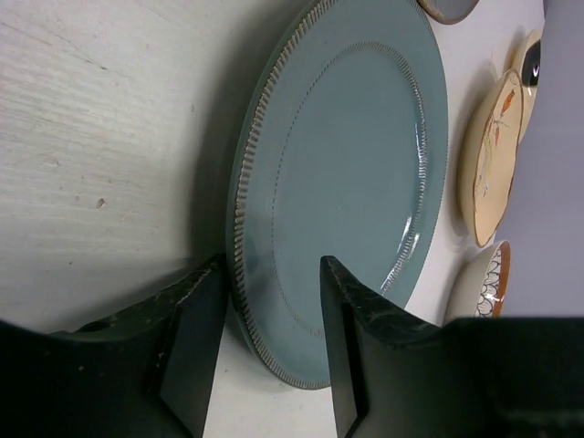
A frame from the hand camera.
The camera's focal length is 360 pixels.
In the comparison between the surface at (84, 80) and the surface at (284, 148), the closer to the camera is the surface at (84, 80).
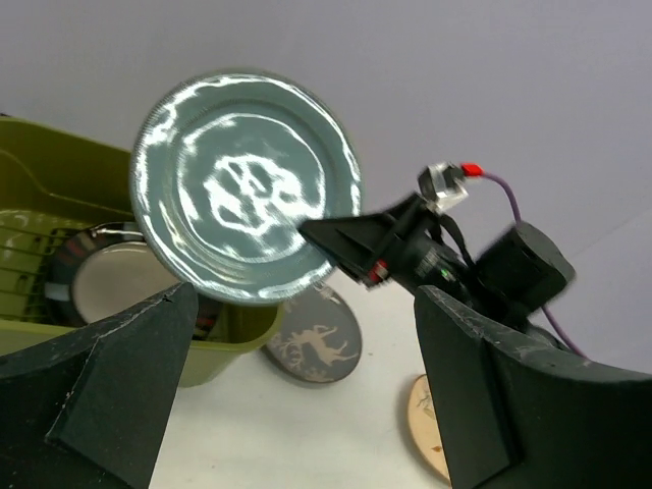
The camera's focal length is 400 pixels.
In the comparison between the surface at (391, 369) and the surface at (540, 416), the closer to the camera is the surface at (540, 416).
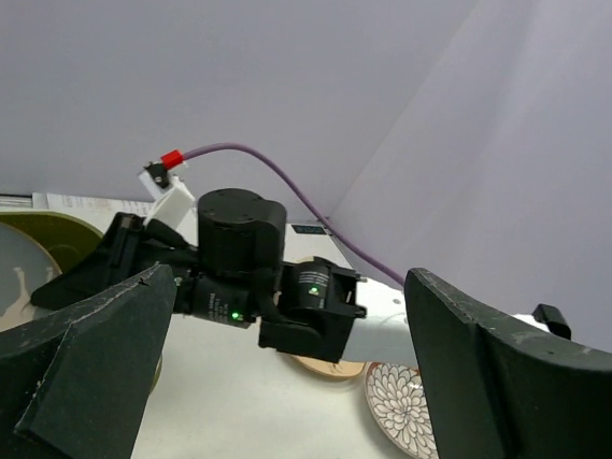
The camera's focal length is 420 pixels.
In the comparison between the surface at (183, 151) and the surface at (401, 117), the closer to the camera is the surface at (183, 151).
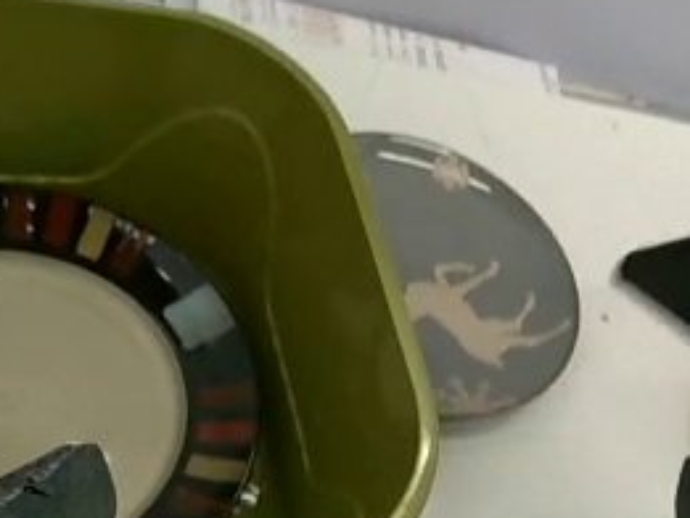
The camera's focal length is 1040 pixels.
In the comparison between the surface at (352, 403) and the surface at (490, 228), the closer to the camera is the surface at (352, 403).
